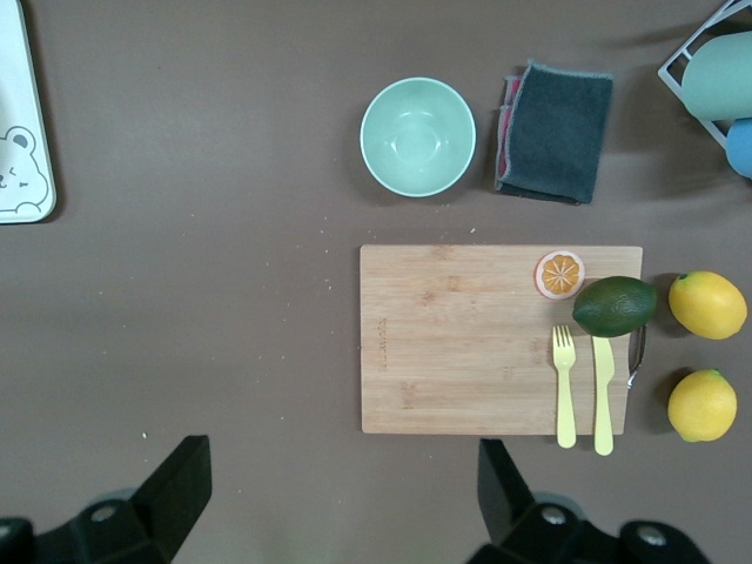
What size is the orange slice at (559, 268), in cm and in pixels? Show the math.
Physical span ≈ 5.6 cm
Edge pixels: (559, 250), (559, 299)
Apparent span = 299 - 250 = 49 px
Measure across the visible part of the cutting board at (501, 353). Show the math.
Physical span ≈ 23.6 cm
Edge pixels: (501, 246), (501, 434)
Apparent span = 434 - 246 = 188 px
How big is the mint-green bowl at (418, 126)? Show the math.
Physical span ≈ 12.1 cm
Edge pixels: (376, 178), (459, 95)
Apparent span = √((459 - 376)² + (178 - 95)²) = 117 px
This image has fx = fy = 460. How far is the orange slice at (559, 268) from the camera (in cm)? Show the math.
Depth = focal length · physical span / apparent span = 460 · 5.6 / 49 = 52.6 cm
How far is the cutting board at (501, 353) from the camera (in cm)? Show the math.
Depth = focal length · physical span / apparent span = 460 · 23.6 / 188 = 57.7 cm
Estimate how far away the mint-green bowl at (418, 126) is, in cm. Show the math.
Depth = focal length · physical span / apparent span = 460 · 12.1 / 117 = 47.6 cm
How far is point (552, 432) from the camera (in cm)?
56.7
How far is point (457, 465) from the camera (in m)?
0.592
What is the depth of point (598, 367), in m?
0.546
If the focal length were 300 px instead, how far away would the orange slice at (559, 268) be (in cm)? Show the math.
Depth = focal length · physical span / apparent span = 300 · 5.6 / 49 = 34.3 cm
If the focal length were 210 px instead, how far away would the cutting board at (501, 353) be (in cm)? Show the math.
Depth = focal length · physical span / apparent span = 210 · 23.6 / 188 = 26.4 cm
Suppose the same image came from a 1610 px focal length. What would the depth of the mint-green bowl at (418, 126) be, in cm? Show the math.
Depth = focal length · physical span / apparent span = 1610 · 12.1 / 117 = 166.5 cm
